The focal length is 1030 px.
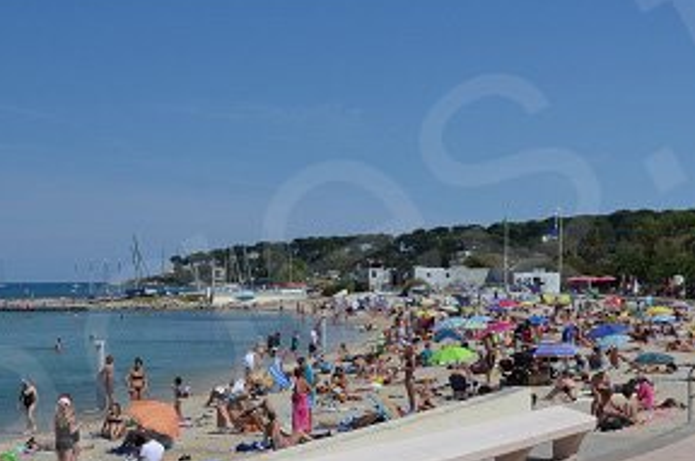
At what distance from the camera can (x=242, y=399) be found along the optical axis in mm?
22137

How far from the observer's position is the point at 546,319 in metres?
49.3

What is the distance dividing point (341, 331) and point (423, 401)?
4775 cm

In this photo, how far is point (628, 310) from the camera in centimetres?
5373

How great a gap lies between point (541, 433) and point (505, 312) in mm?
49453

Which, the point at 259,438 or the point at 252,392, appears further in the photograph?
the point at 252,392

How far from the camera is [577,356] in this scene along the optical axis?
24.9m

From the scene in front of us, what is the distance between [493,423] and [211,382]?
85.4 ft

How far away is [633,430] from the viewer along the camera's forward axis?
13.7 metres

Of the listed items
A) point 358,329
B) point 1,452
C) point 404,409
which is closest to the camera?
point 1,452

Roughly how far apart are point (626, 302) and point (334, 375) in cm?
3985

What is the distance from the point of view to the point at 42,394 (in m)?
31.4

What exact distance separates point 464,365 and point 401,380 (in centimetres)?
181

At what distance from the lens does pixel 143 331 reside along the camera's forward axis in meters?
76.7

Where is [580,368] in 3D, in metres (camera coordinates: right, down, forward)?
(5.62, 3.37, 25.36)

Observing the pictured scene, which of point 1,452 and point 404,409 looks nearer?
point 1,452

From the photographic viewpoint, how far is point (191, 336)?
69888 millimetres

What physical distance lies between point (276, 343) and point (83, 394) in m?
16.5

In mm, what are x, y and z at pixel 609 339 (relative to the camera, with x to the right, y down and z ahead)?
(8423, 3556, 33959)

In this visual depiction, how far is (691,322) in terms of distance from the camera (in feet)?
149

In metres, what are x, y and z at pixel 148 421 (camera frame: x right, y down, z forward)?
(-3.40, 3.26, 17.18)

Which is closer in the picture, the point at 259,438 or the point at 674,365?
the point at 259,438

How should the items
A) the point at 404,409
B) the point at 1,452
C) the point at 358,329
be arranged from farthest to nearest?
1. the point at 358,329
2. the point at 404,409
3. the point at 1,452
